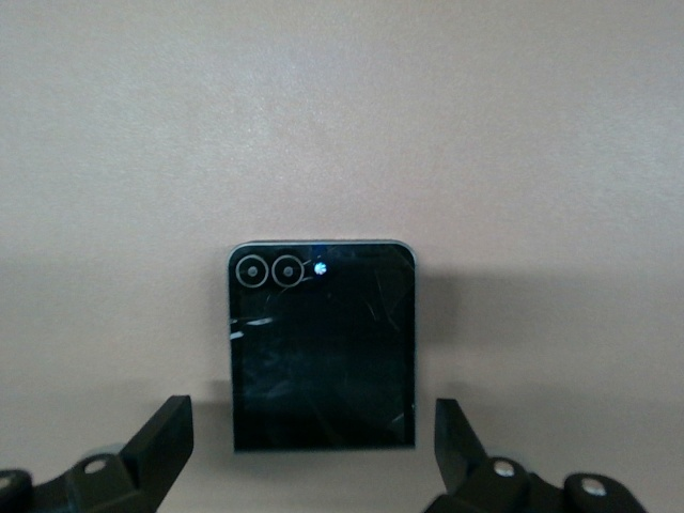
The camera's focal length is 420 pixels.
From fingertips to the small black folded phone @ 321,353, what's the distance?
23 mm

